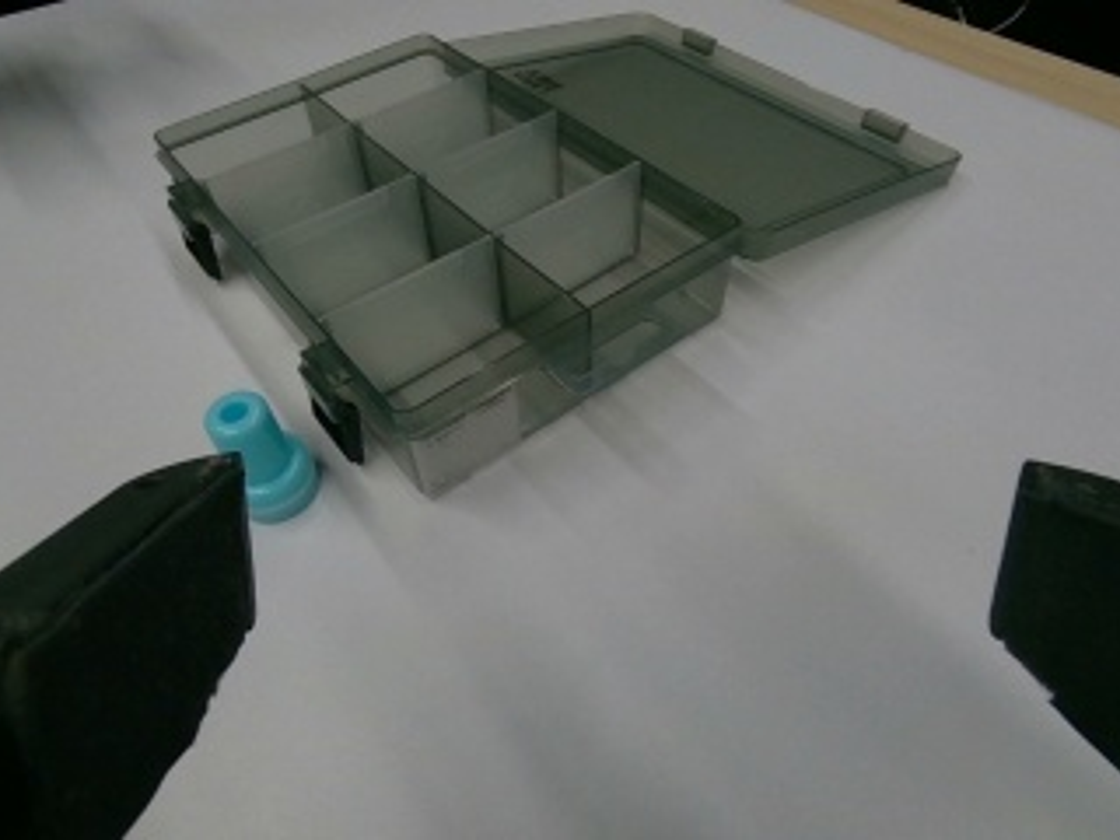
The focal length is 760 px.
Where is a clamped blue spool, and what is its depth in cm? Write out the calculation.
Position in the image: (243, 428)
Edge pixels: (235, 394), (294, 513)
Span in pixels = sqrt((294 - 235)^2 + (513 - 394)^2) = 133 px
Actual span ≈ 3.9 cm
Distance from the camera = focal length * actual span / span in pixels = 760 * 3.9 / 133 = 22.3 cm
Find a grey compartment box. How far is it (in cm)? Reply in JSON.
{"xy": [575, 218], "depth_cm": 26.3}
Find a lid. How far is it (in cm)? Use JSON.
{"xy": [806, 162], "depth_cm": 32.7}
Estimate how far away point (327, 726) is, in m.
0.187
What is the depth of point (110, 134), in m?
0.383
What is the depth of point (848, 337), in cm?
26.4
